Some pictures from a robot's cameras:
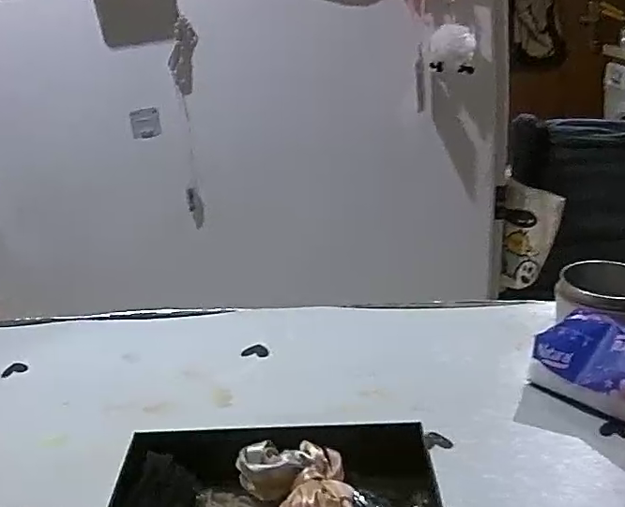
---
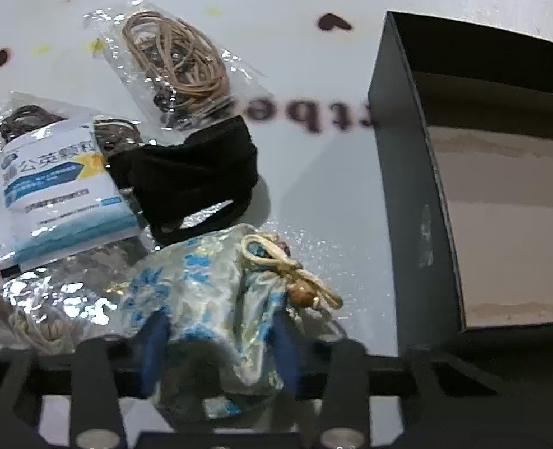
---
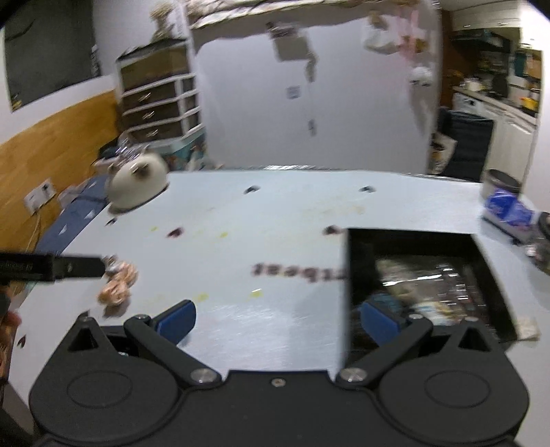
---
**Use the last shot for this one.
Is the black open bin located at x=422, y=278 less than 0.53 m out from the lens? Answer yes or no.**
Yes.

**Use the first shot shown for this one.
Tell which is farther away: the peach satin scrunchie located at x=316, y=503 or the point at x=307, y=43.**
point at x=307, y=43

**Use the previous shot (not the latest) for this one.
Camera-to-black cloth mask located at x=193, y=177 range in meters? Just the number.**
0.190

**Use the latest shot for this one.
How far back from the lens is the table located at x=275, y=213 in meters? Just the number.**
0.489

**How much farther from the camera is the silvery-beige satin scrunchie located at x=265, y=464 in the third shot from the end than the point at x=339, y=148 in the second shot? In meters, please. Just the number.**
0.188

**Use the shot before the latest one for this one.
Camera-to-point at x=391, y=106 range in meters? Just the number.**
0.214

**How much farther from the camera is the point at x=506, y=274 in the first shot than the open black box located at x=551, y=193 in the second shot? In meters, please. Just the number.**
1.235

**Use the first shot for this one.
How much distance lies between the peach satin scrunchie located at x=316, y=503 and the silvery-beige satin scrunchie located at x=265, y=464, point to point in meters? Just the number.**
0.065

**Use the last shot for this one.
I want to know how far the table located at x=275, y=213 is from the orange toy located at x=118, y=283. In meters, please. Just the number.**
0.308

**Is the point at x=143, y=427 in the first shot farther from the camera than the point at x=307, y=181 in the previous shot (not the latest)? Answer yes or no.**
Yes.

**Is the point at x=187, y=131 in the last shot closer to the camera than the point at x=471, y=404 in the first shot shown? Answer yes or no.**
No.

